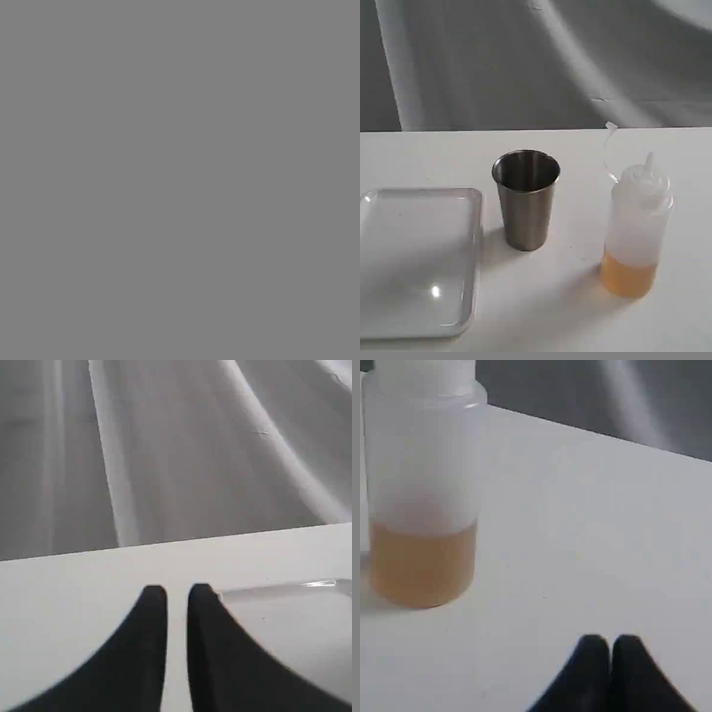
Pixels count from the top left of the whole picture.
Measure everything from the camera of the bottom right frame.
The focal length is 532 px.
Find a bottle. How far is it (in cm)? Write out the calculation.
Pixel: (422, 489)
Edges: (367, 484), (478, 484)
Size in the image = 478 - 367 = 111 px
Real size ≈ 6.6 cm
Depth = focal length · real size / size in the image = 532 · 6.6 / 111 = 31.6 cm
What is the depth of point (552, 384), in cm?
126.7
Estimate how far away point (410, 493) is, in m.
0.319
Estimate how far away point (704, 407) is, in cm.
127.2
